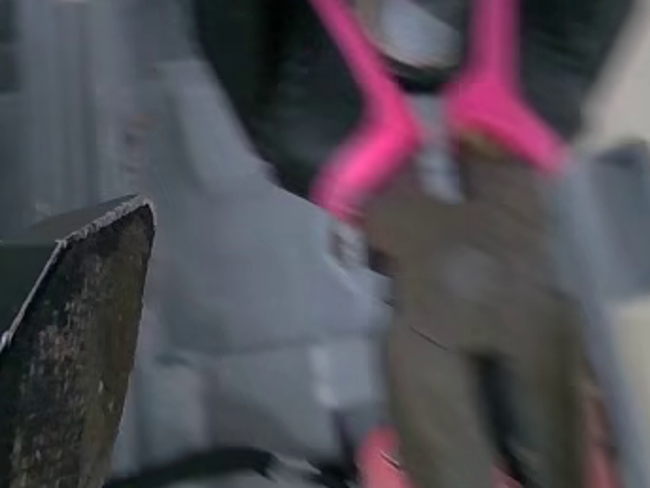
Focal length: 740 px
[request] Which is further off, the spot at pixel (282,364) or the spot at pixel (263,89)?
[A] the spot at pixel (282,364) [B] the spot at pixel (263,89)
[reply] [A]
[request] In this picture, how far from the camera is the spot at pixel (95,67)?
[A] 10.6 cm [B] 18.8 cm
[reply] [B]
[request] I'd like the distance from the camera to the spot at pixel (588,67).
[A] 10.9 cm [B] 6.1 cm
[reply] [A]
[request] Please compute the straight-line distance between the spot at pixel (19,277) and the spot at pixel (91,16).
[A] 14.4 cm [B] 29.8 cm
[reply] [A]
